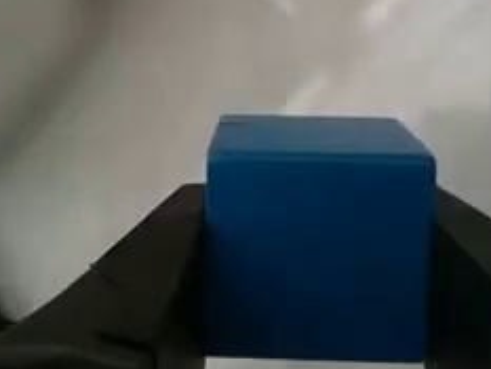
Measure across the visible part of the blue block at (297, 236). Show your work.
Real span: about 2.9 cm
Edges: (208, 232), (431, 243)
Apparent span = sqrt((431 - 208)^2 + (243 - 232)^2) = 223 px
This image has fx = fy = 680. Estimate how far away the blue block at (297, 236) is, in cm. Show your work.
Distance from the camera = focal length * real span / apparent span = 680 * 2.9 / 223 = 8.8 cm
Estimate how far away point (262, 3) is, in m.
0.236
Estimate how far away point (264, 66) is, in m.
0.236
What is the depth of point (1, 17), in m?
0.223
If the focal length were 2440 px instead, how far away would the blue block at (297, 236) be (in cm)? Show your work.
Distance from the camera = focal length * real span / apparent span = 2440 * 2.9 / 223 = 31.7 cm
